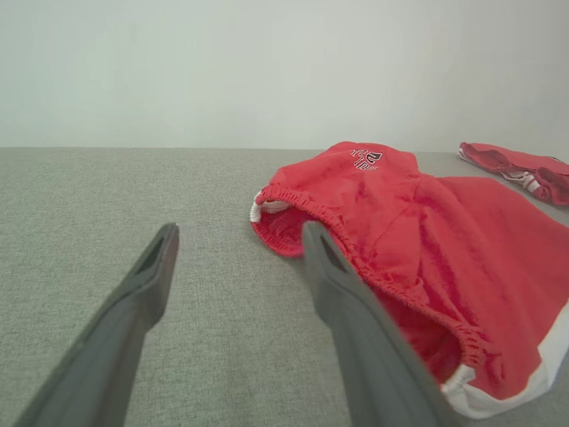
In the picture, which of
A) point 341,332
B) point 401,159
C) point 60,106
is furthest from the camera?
point 60,106

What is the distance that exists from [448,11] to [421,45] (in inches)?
2.95

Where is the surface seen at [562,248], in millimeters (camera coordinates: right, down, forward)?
(256, 32, 310)

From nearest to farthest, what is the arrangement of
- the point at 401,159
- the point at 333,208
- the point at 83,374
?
the point at 83,374
the point at 333,208
the point at 401,159

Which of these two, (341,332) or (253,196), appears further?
(253,196)

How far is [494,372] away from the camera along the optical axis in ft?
0.608

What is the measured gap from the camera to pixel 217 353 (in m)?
0.181

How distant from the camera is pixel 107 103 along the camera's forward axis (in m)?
0.525

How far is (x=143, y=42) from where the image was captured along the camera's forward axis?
0.499 meters

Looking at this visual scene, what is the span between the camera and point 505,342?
0.203 m

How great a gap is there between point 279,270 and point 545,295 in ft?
0.733

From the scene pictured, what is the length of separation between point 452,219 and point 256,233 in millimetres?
179

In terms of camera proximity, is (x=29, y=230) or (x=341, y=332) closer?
(x=341, y=332)

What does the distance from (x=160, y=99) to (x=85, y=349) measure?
1.918ft

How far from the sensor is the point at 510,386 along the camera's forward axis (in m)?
0.186

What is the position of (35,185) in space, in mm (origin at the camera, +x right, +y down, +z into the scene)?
(-257, -30, 281)

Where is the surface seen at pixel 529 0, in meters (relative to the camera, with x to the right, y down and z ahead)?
(0.508, -0.443, 0.692)

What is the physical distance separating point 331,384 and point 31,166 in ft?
1.258

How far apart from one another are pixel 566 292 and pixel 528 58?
0.711 m

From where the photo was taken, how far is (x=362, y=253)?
0.245m

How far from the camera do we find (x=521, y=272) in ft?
0.940

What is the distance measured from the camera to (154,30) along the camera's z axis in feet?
1.626

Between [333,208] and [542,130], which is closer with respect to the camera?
[333,208]
